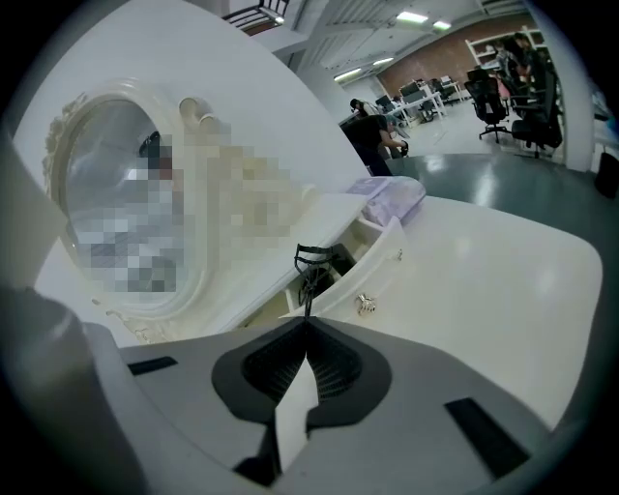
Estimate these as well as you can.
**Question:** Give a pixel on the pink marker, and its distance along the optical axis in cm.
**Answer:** no pink marker in this image

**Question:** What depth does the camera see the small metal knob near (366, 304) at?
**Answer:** 13.5 centimeters

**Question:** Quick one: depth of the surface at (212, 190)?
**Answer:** 22.4 centimeters

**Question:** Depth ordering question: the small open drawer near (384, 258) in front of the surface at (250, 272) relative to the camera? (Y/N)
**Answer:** Y

